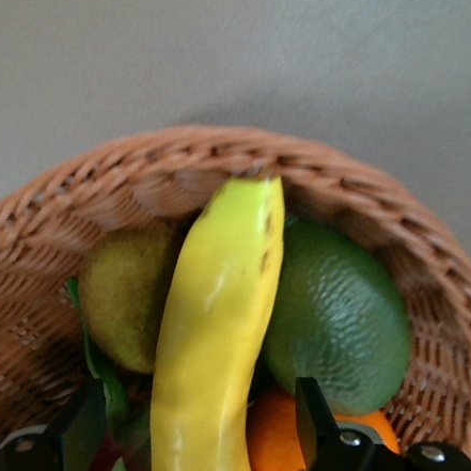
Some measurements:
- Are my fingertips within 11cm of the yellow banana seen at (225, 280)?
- yep
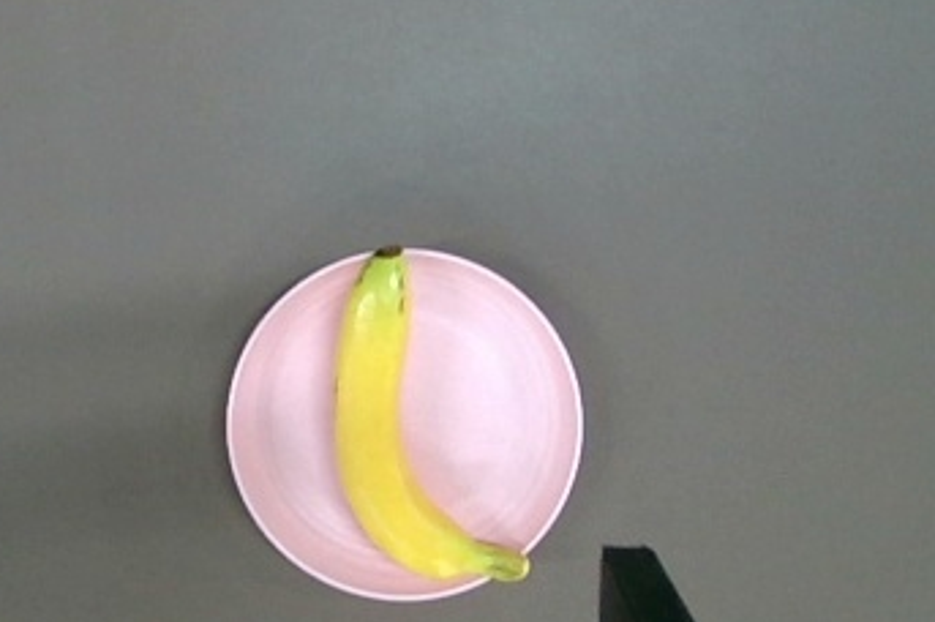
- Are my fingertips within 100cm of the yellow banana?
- yep
